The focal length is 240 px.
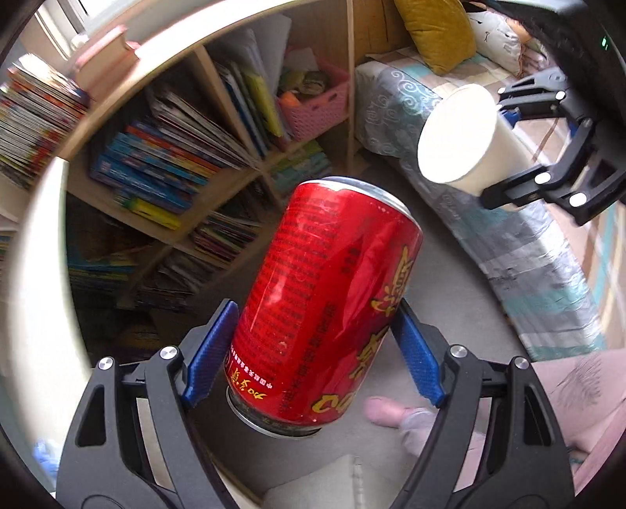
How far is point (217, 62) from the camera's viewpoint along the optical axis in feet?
1.060

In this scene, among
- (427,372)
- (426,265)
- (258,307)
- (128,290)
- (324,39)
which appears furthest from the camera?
(426,265)

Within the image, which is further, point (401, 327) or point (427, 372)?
point (401, 327)

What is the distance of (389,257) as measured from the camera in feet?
0.275

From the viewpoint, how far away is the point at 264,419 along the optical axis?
0.078 m

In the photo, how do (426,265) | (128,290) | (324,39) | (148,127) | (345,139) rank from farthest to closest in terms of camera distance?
(426,265) → (345,139) → (128,290) → (324,39) → (148,127)

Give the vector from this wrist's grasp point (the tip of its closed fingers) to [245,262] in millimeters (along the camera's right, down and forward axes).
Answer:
(-256, 31, 747)

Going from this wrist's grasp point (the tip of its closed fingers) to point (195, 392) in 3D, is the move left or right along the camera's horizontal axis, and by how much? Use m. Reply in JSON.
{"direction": "left", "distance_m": 0.038}

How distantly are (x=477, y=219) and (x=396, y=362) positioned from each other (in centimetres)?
52.6

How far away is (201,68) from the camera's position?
0.862 feet

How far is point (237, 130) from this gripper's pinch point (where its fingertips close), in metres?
0.403

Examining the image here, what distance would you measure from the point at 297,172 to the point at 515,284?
74.7cm

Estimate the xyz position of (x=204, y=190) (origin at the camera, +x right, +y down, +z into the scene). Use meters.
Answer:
(-0.272, -0.135, 0.547)

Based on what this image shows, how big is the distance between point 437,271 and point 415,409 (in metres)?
0.492

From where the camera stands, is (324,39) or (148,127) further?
(324,39)

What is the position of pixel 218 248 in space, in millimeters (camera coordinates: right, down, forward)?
(-306, 9, 735)

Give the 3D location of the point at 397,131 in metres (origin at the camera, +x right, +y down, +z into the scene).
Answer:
(0.241, -0.326, 0.611)

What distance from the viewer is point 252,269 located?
2.844 ft

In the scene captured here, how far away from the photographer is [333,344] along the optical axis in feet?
0.259

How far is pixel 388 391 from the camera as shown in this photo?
0.692 metres

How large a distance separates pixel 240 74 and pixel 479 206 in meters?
0.626

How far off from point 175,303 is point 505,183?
0.938 meters

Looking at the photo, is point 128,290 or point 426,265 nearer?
point 128,290

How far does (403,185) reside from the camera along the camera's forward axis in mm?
912

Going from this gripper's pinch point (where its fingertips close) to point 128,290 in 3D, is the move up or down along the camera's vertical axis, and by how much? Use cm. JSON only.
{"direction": "down", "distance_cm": 9.7}

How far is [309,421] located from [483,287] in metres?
0.948

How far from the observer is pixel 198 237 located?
625mm
